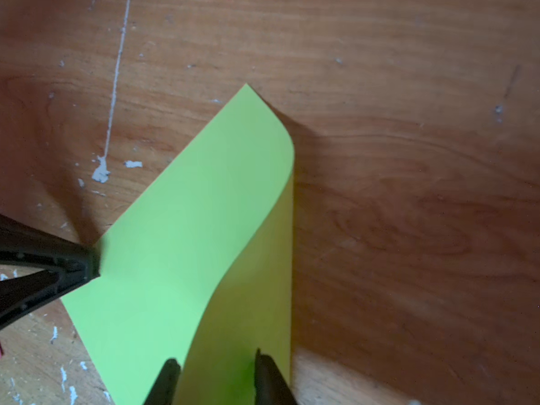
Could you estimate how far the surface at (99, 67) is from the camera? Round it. 16 centimetres
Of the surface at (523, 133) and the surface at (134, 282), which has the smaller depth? the surface at (523, 133)
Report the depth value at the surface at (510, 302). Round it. 12 centimetres
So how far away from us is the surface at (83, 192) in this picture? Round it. 15 centimetres
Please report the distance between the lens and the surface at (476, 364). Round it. 12 centimetres
